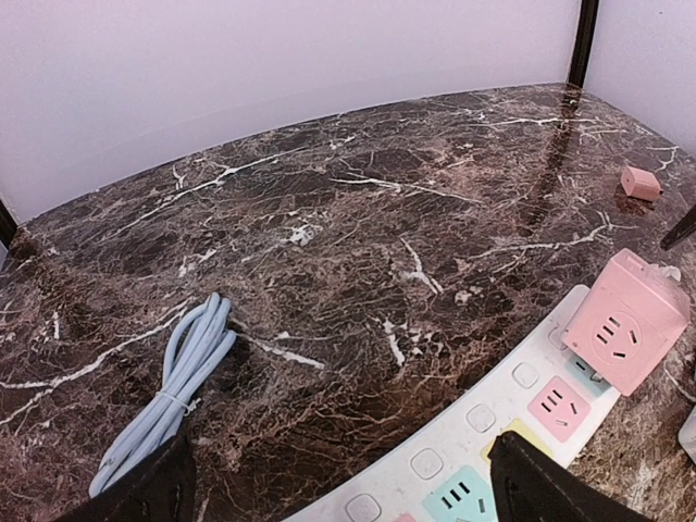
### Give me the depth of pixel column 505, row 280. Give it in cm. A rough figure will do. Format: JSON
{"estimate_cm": 30}

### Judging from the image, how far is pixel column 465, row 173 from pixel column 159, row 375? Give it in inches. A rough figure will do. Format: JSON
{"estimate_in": 15}

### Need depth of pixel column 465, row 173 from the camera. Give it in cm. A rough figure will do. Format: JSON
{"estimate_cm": 41}

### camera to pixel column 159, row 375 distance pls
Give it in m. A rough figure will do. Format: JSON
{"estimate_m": 0.26}

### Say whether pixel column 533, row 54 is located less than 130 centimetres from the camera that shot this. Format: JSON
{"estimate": true}

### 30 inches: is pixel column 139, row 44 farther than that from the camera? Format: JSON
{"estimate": false}

